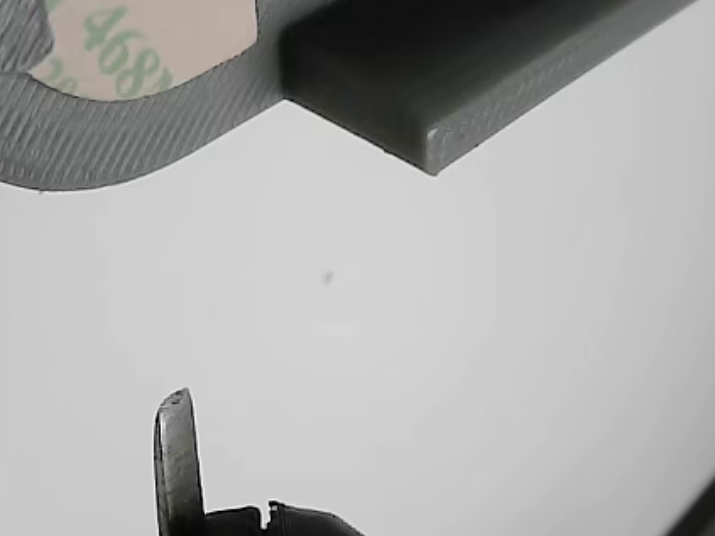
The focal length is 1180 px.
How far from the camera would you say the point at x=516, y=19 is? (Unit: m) 0.126 m
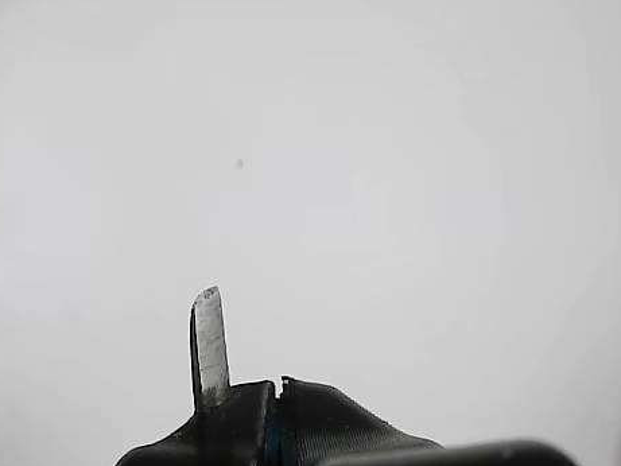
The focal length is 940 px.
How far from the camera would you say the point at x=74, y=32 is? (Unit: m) 0.241 m
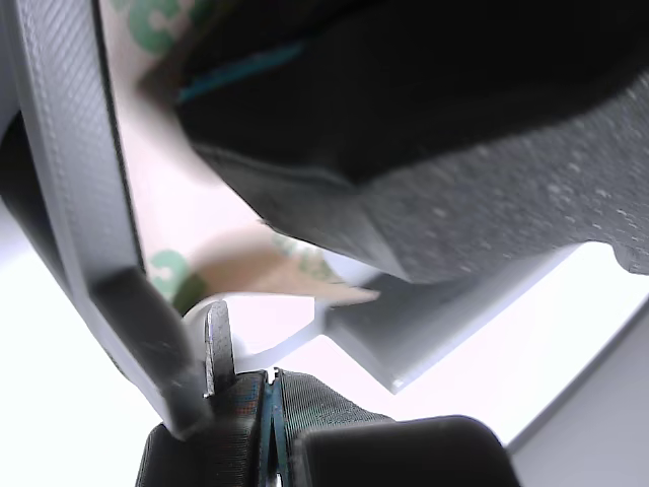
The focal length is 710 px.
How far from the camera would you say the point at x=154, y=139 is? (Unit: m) 0.084 m
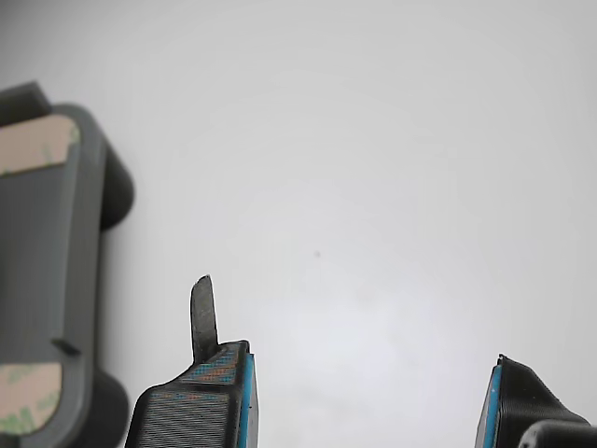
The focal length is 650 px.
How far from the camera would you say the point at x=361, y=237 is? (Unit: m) 0.305 m
